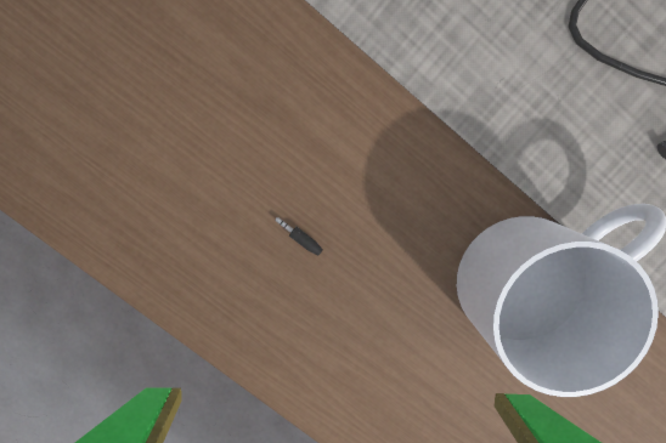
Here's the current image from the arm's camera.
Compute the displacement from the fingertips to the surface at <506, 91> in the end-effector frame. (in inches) 4.7 inches right, 3.4 inches up, 9.0 inches forward
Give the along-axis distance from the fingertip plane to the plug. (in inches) roughly 8.8 inches
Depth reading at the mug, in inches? roughly 14.5 inches
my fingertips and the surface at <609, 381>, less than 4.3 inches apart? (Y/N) N
